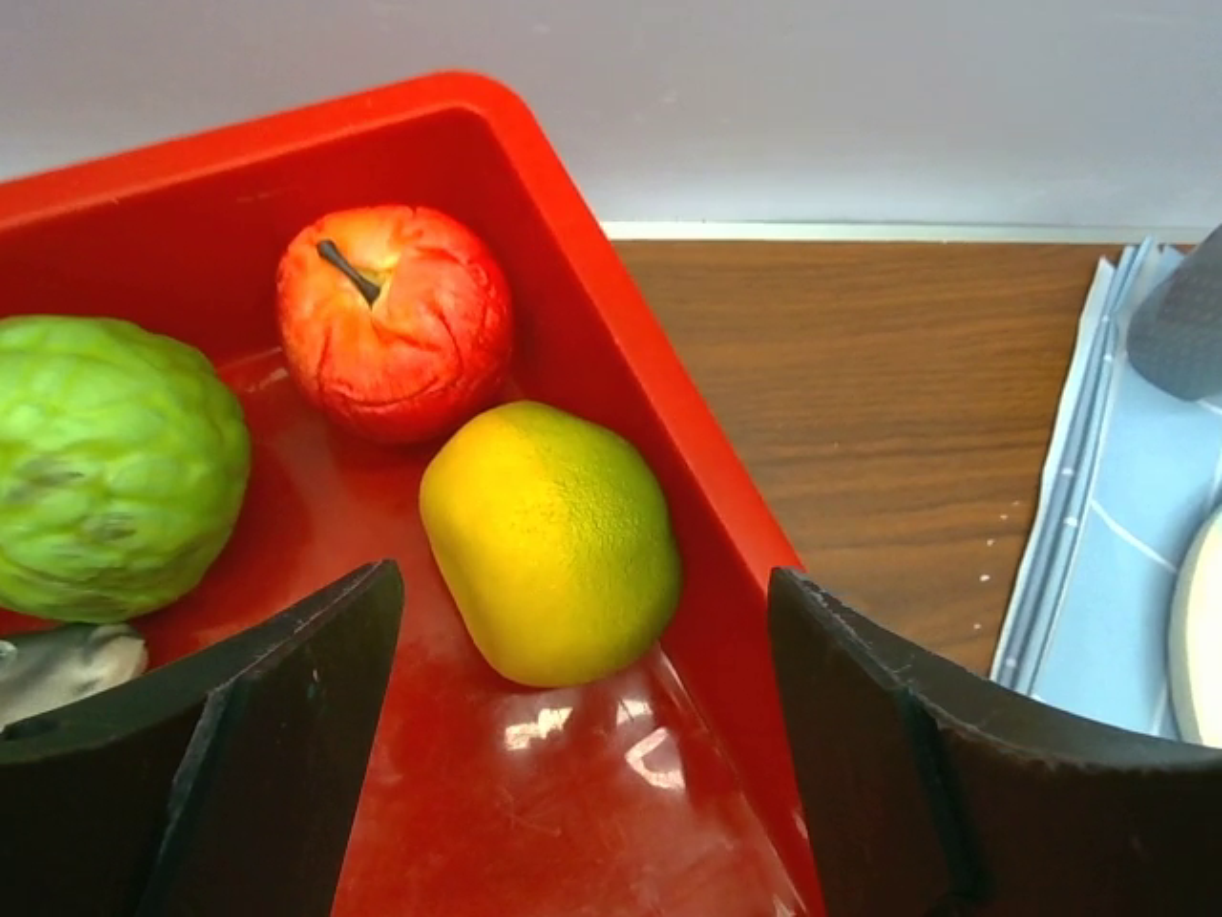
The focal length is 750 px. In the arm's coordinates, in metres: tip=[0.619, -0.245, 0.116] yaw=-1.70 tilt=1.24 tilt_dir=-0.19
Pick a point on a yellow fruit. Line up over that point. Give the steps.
Yellow fruit: at (545, 516)
Spot straight below the gripper: (568, 611)
Offset right in the picture ≈ -0.007 m
Offset up in the picture ≈ 0.019 m
Picture right, in the arm's axes = (cos(yaw), sin(yaw)) = (cos(-1.70), sin(-1.70)) = (-0.129, -0.992)
Picture up, in the arm's axes = (-sin(yaw), cos(yaw)) = (0.992, -0.129)
Move = offset right × picture right + offset up × picture up = -0.007 × (-0.129, -0.992) + 0.019 × (0.992, -0.129) = (0.020, 0.004) m
Goal = tip + move = (0.619, -0.245) + (0.020, 0.004) = (0.639, -0.241) m
Distance to move = √(0.020² + 0.004²) = 0.02040 m
Lined up already (within 0.02 m)? 0.02040 ≥ 0.02, so no
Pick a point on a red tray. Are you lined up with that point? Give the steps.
Red tray: at (634, 793)
Spot straight below the gripper: (568, 611)
Offset right in the picture ≈ 0.028 m
Offset up in the picture ≈ -0.040 m
Picture right, in the arm's axes = (cos(yaw), sin(yaw)) = (cos(-1.70), sin(-1.70)) = (-0.129, -0.992)
Picture up, in the arm's axes = (-sin(yaw), cos(yaw)) = (0.992, -0.129)
Move = offset right × picture right + offset up × picture up = 0.028 × (-0.129, -0.992) + (-0.040) × (0.992, -0.129) = (-0.043, -0.023) m
Goal = tip + move = (0.619, -0.245) + (-0.043, -0.023) = (0.576, -0.268) m
Distance to move = √((-0.043)² + (-0.023)²) = 0.049 m
Lined up (within 0.02 m)? 0.049 ≥ 0.02, so no
